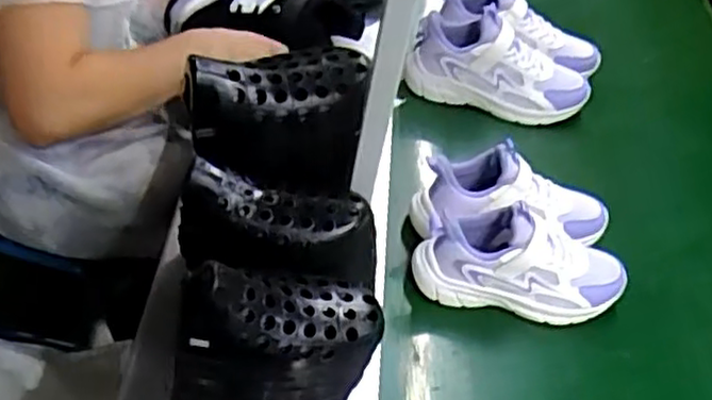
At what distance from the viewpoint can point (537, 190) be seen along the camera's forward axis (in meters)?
0.843

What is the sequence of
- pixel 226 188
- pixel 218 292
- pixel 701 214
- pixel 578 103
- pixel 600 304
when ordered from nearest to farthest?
pixel 218 292 < pixel 226 188 < pixel 600 304 < pixel 701 214 < pixel 578 103

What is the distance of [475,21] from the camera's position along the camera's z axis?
1.058 metres

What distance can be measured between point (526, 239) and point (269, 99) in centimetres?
32.4

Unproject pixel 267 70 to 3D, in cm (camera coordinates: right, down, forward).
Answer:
(-7.0, -10.2, 59.1)

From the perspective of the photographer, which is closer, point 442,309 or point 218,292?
point 218,292

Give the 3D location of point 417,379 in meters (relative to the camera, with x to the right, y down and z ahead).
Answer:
(0.063, 0.183, 0.747)

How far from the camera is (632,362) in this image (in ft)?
2.602

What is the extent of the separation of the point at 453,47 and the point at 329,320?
0.644 metres

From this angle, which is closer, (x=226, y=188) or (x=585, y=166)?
(x=226, y=188)

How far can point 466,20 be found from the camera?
106.4cm

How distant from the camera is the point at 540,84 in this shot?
1.042 metres

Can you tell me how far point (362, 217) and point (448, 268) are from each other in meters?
0.237

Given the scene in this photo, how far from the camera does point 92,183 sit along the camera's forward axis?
101.5cm

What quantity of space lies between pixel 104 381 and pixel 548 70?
2.707ft

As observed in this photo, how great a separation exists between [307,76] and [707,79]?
83.3 cm

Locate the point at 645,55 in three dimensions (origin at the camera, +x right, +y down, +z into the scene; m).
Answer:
(0.464, -0.230, 1.214)

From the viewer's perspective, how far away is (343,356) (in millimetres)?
516

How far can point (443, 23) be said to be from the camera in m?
1.069

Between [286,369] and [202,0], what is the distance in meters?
0.647

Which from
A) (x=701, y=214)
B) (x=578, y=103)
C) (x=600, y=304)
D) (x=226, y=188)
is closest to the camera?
(x=226, y=188)

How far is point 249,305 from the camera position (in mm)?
471
